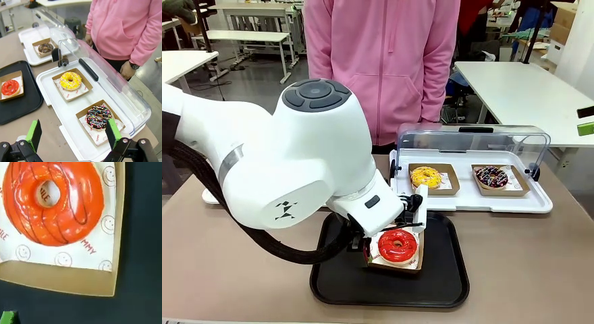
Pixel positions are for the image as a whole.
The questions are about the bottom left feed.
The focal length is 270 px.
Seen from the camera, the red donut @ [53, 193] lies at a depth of 234 millimeters.
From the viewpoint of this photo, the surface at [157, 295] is 259 millimeters away.
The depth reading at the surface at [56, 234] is 233 millimeters.
